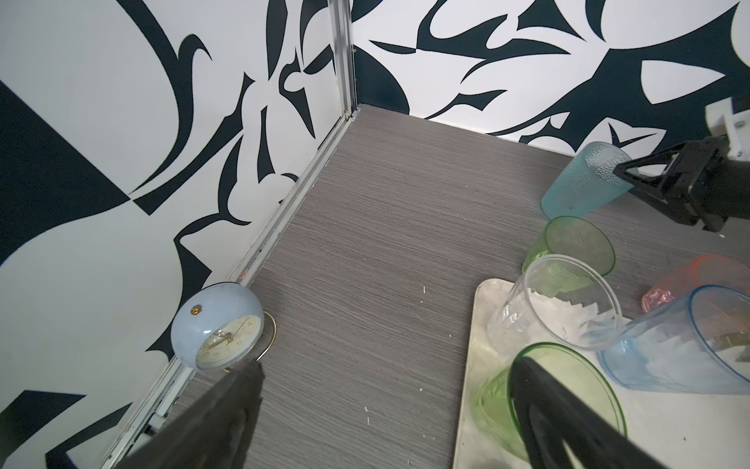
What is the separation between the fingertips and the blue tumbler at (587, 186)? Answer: Approx. 42.5 cm.
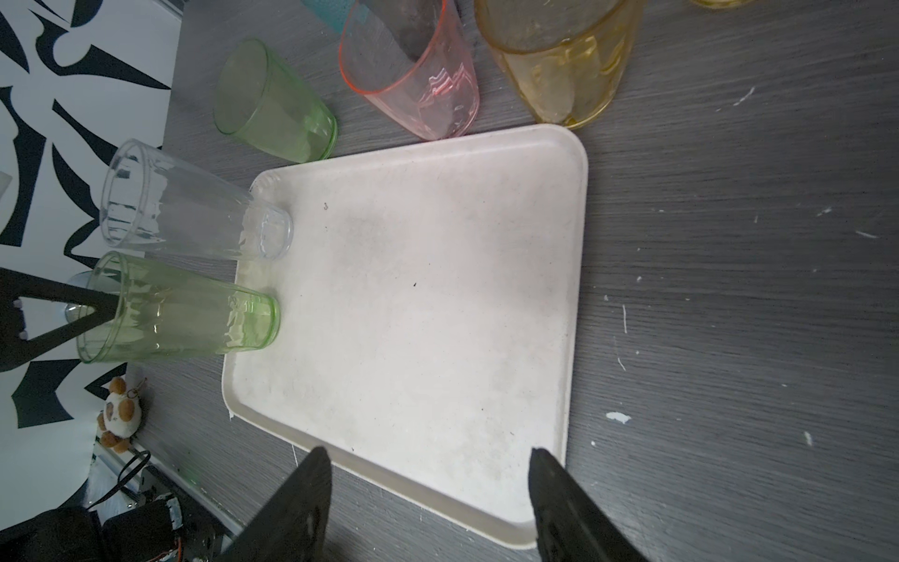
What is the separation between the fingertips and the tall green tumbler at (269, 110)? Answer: Approx. 29.4 cm.
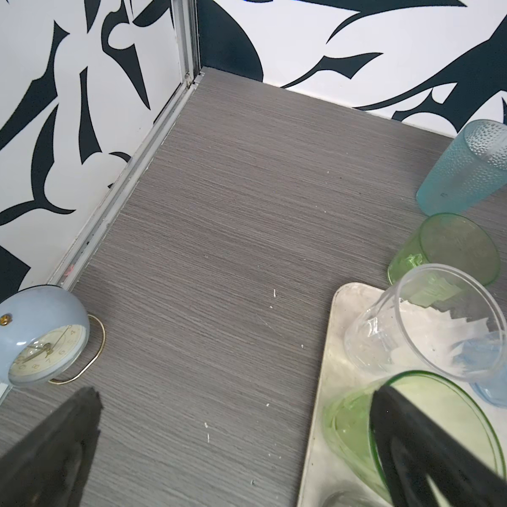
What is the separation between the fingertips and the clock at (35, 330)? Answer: Approx. 23.0 cm.
